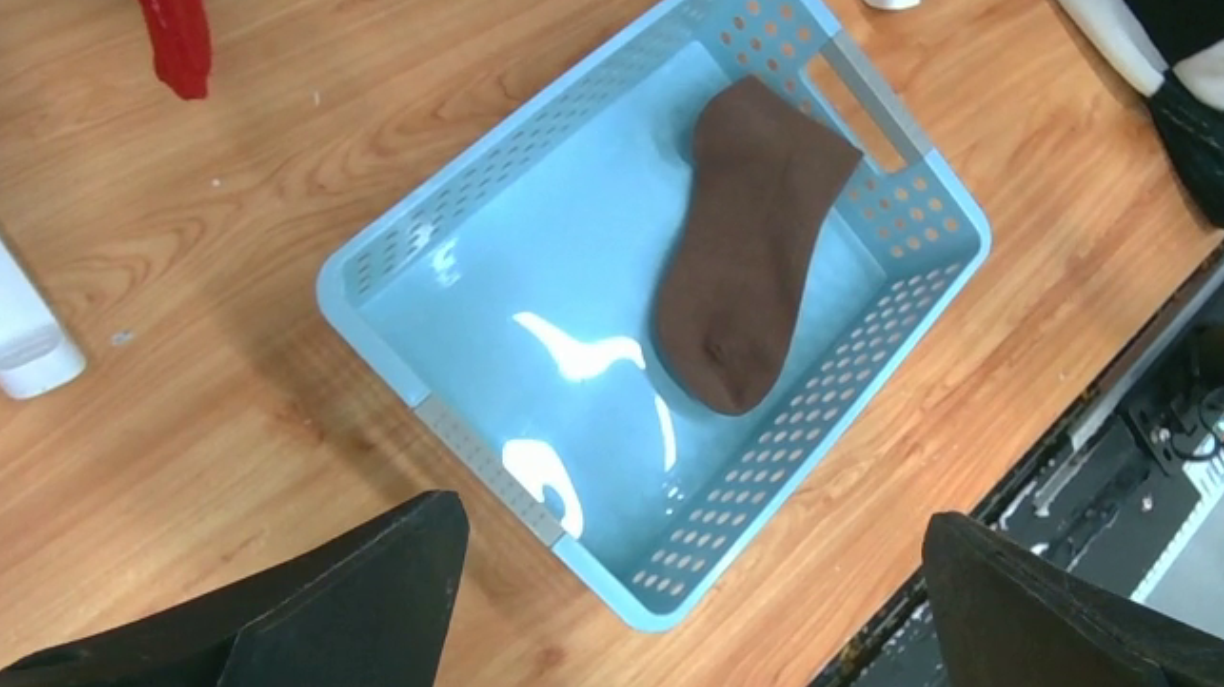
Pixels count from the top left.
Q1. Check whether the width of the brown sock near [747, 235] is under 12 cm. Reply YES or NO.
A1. YES

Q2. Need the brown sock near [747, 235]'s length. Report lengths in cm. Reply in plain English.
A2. Best guess, 17.3 cm.

